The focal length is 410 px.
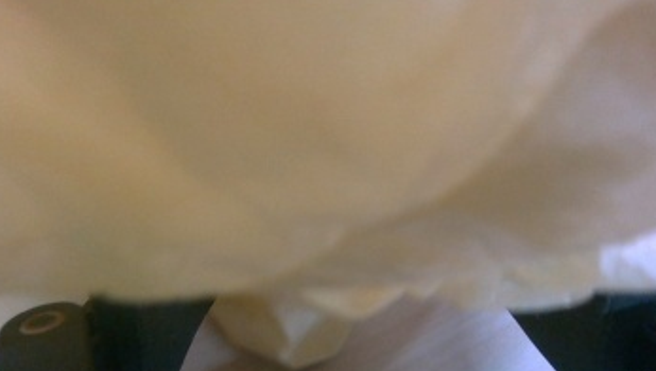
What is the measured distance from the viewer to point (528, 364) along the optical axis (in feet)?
0.39

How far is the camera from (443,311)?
4.64 inches

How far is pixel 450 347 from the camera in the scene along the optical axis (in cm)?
11.8

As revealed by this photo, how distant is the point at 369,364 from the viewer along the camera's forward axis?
0.369 ft

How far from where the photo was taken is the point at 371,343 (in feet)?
0.37

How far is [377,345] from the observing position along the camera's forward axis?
4.54 inches
